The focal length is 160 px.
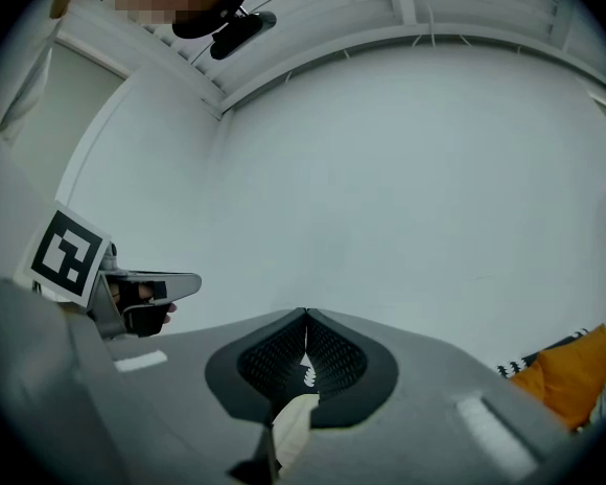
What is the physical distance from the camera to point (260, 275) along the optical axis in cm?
79.7

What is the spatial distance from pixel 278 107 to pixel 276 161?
574 millimetres

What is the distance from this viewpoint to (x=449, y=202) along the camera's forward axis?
449 millimetres

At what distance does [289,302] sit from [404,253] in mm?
524

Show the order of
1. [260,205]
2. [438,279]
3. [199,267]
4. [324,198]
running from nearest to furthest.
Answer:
1. [438,279]
2. [324,198]
3. [260,205]
4. [199,267]

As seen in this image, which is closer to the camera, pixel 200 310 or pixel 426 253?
pixel 426 253

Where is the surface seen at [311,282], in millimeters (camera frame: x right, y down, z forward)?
(37, 173, 669)

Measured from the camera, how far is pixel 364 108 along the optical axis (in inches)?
25.90

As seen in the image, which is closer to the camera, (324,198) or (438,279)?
(438,279)

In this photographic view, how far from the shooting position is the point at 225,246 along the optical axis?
95.9 centimetres

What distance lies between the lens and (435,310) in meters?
0.43

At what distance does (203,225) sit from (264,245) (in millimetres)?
646

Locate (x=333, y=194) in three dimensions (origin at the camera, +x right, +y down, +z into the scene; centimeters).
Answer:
(13.8, -21.3, 67.7)

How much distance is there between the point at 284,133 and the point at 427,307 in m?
1.19

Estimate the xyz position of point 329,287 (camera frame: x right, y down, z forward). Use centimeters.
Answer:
(10.8, 18.7, 63.0)

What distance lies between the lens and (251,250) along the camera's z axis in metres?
0.85

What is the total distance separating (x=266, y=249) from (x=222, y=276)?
1.287ft

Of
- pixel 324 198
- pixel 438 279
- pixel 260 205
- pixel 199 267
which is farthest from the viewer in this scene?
pixel 199 267

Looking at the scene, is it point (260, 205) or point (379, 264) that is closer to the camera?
point (379, 264)

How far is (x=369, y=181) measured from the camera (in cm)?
61.0

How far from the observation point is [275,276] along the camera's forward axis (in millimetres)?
757

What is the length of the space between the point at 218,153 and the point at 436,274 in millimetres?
1696

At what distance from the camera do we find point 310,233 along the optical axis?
0.70m
